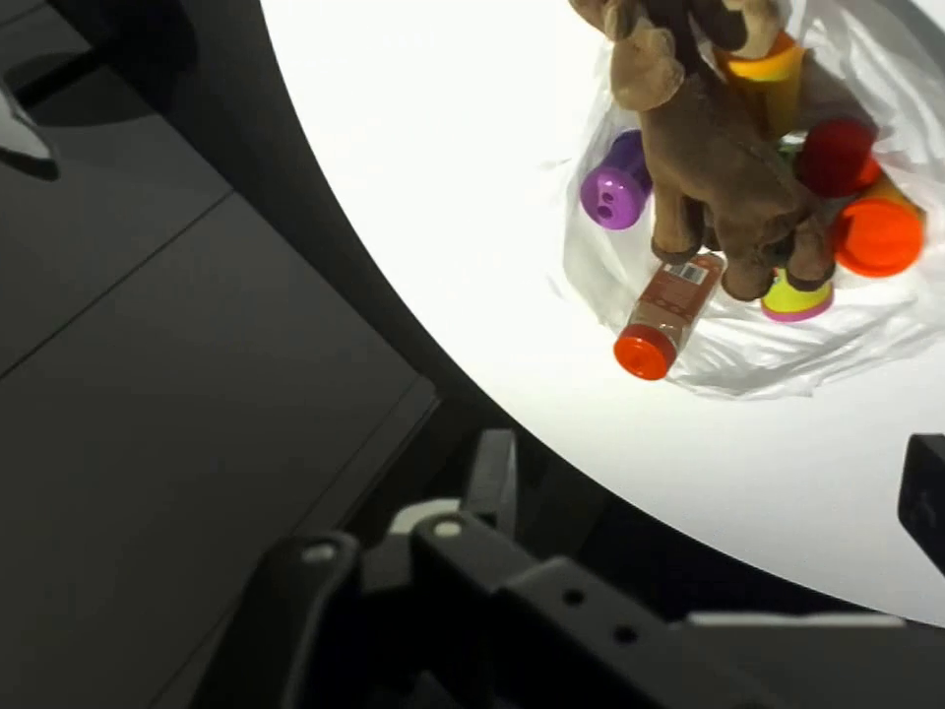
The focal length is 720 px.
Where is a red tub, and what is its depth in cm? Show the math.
Location: (838, 158)
Opposite edges: (828, 119), (842, 196)
Apparent size = √((842 - 828)² + (196 - 119)²) = 78 px
Actual size ≈ 4.5 cm
Distance = focal length · actual size / apparent size = 720 · 4.5 / 78 = 41.5 cm
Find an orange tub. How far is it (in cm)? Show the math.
Location: (877, 237)
Opposite edges: (847, 268), (911, 203)
Apparent size = √((911 - 847)² + (268 - 203)²) = 91 px
Actual size ≈ 5.2 cm
Distance = focal length · actual size / apparent size = 720 · 5.2 / 91 = 41.1 cm
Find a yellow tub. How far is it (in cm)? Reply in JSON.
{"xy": [771, 89], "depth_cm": 38.6}
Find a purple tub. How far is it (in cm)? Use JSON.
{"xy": [616, 189], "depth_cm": 47.2}
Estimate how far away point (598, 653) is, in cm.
8.2
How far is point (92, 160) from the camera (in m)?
2.151
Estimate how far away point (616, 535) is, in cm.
220.5
